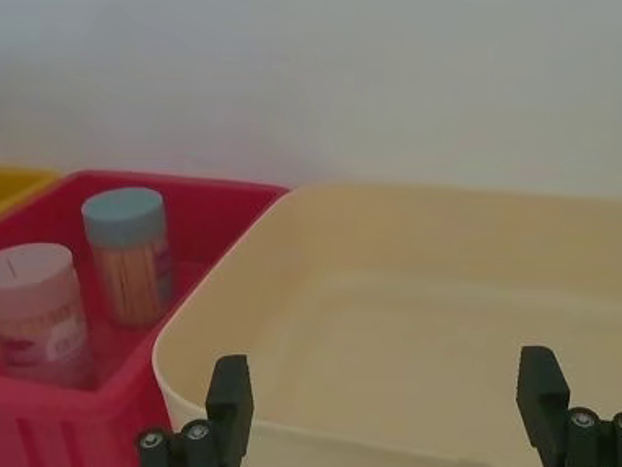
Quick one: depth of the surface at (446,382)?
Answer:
36.8 centimetres
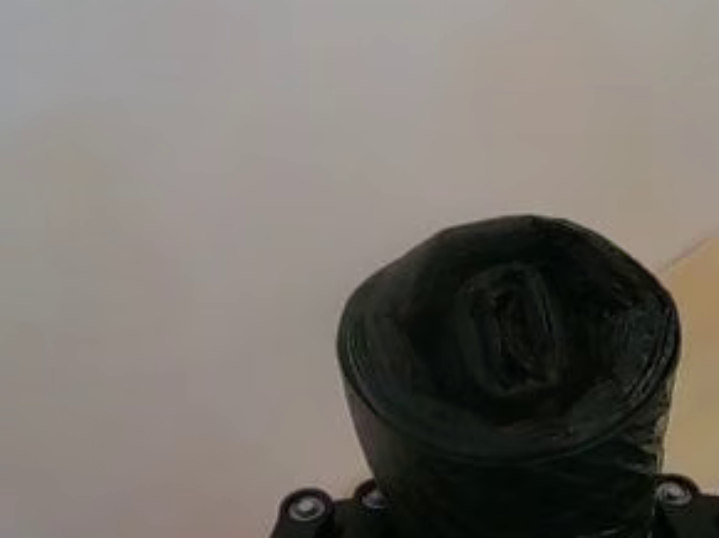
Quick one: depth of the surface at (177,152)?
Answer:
31.7 centimetres
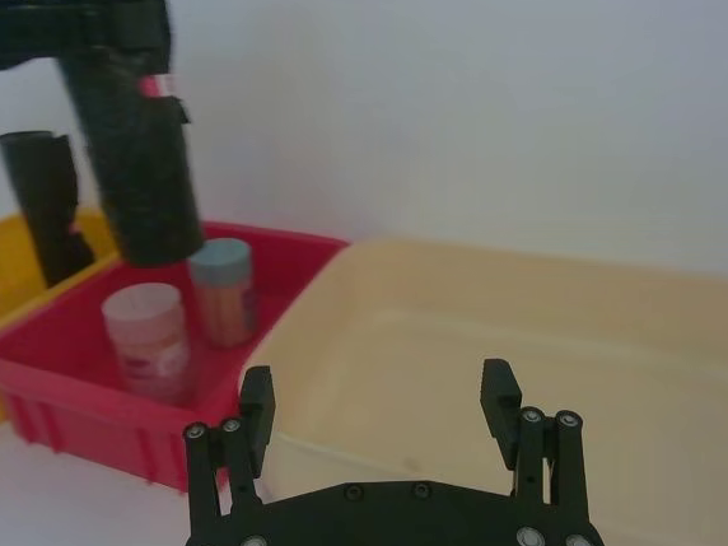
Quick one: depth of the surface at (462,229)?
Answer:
43.7 centimetres
